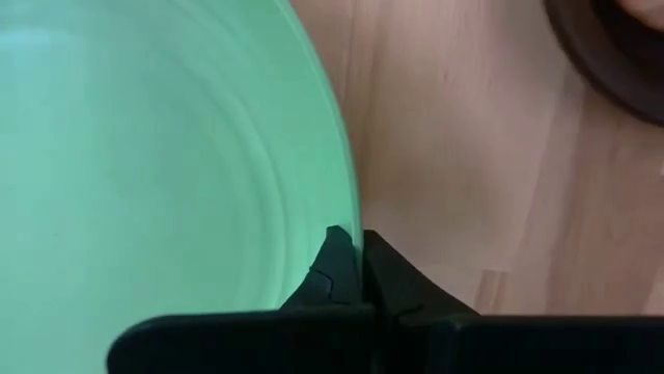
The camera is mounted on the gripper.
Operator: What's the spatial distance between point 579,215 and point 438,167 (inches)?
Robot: around 2.3 in
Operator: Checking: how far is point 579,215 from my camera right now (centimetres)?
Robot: around 12.8 cm
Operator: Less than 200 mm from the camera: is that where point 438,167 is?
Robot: yep
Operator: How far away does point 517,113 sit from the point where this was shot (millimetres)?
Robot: around 121 mm
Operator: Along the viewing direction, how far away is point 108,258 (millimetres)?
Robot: around 138 mm
